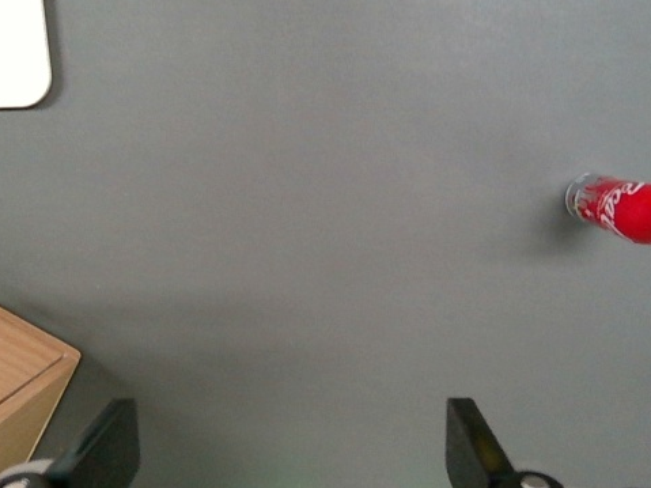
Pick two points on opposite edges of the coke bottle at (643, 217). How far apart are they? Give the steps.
Real size ≈ 5.1 cm
Edges: (638, 243), (650, 184)
Size in pixels = √((650 − 638)² + (243 − 184)²) = 60 px
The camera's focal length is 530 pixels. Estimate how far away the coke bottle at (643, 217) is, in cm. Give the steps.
Depth = focal length × real size / size in pixels = 530 × 5.1 / 60 = 45.0 cm
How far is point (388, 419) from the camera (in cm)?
61.1
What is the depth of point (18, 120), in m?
0.556
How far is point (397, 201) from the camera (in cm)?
56.0
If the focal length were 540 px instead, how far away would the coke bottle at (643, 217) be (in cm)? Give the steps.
Depth = focal length × real size / size in pixels = 540 × 5.1 / 60 = 45.9 cm
